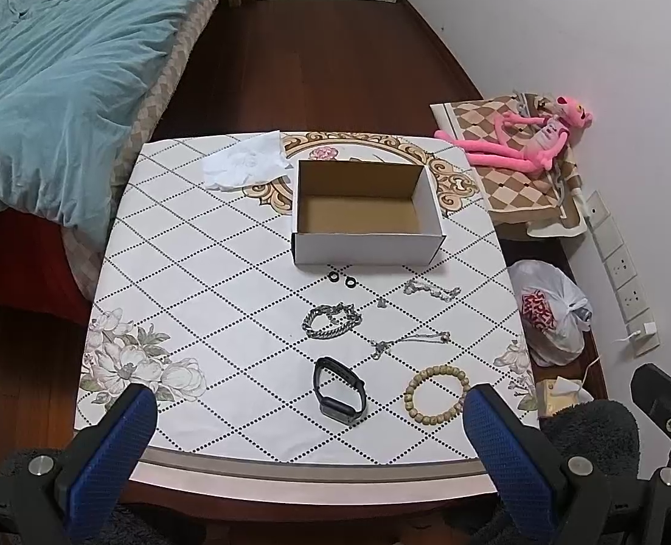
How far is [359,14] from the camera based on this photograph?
188.6cm

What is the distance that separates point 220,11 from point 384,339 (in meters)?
2.33

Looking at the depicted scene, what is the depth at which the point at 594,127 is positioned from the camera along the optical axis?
0.78 m

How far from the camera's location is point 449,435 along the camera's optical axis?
38.4cm

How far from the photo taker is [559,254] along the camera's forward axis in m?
1.01

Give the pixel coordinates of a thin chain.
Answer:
(419, 337)

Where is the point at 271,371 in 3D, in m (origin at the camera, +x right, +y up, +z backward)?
(-0.071, -0.112, -0.405)

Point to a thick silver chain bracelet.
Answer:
[333, 322]

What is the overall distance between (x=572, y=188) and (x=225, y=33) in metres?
1.81

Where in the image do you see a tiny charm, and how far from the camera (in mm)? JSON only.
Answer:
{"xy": [381, 301], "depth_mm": 461}

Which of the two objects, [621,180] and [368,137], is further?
[621,180]

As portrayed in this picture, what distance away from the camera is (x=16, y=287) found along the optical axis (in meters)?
0.54

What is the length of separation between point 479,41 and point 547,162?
33.00 inches

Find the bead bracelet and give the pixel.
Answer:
(436, 391)

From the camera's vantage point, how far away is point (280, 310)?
1.453 feet

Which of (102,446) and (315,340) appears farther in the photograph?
(315,340)

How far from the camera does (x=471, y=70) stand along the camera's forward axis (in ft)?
4.64

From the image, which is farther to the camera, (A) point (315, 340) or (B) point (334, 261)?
(B) point (334, 261)

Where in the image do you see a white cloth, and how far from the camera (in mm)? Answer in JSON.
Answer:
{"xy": [247, 161], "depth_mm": 549}

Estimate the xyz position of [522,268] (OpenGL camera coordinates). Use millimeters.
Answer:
(513, 12, -931)

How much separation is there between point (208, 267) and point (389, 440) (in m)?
0.30

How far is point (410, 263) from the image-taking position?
1.596ft

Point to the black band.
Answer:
[339,395]
